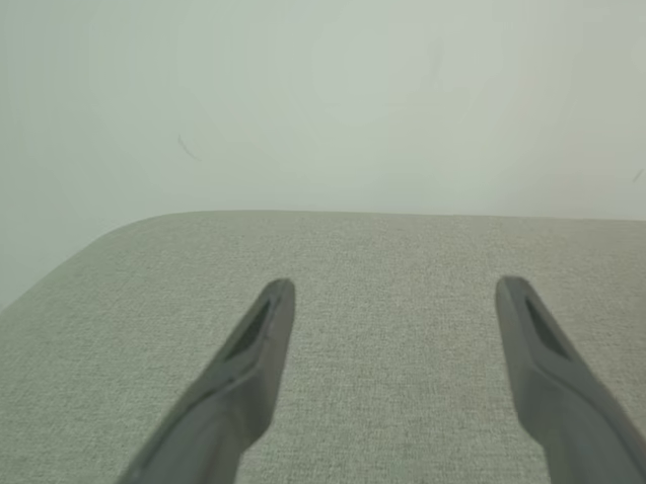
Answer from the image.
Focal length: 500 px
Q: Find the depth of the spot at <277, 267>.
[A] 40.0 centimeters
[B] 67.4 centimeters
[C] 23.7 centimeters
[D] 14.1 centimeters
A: A
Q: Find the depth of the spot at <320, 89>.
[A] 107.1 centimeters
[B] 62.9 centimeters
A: B
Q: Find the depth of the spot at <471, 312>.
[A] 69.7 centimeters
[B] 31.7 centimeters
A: B
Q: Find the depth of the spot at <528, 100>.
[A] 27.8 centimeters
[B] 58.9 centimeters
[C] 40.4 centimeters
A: B
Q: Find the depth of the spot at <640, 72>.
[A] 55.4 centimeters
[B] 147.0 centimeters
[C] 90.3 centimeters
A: A
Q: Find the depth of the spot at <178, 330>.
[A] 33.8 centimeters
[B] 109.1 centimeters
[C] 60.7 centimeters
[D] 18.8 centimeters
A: A
